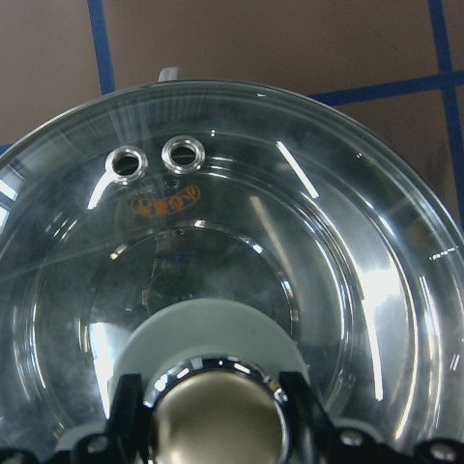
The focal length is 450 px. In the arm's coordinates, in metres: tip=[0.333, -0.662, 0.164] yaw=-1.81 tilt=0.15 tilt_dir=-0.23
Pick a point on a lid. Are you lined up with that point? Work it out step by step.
Lid: at (159, 195)
Where the gripper would land: (210, 397)
Error right in the image ~ -0.020 m
Error up in the image ~ 0.083 m
Image right, in the arm's axes = (cos(yaw), sin(yaw)) = (cos(-1.81), sin(-1.81)) = (-0.237, -0.972)
Image up, in the arm's axes = (-sin(yaw), cos(yaw)) = (0.972, -0.237)
Move = error right * image right + error up * image up = -0.020 * (-0.237, -0.972) + 0.083 * (0.972, -0.237) = (0.085, 0.000) m
Target = tip + move = (0.333, -0.662) + (0.085, 0.000) = (0.418, -0.662) m
Length of the move = sqrt(0.085**2 + 0.000**2) = 0.085 m
Lined up (within 0.02 m)? 0.085 >= 0.02, so no
